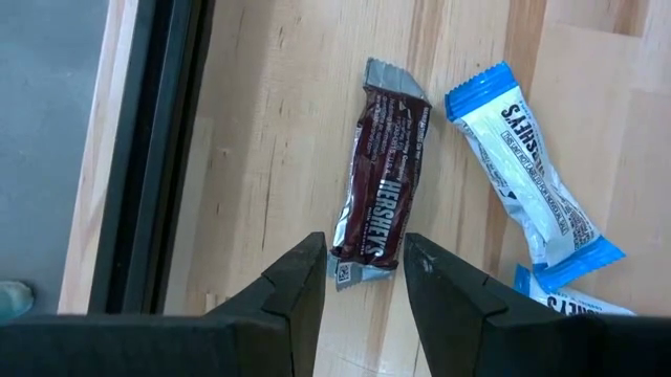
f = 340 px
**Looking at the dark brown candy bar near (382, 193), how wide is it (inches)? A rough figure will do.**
1 in

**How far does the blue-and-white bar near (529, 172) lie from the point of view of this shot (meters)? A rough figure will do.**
0.12 m

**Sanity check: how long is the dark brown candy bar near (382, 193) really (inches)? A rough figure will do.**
3 in

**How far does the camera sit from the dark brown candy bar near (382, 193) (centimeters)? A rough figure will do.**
13 cm

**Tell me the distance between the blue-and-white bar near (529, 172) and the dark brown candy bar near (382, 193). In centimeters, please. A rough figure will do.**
5 cm

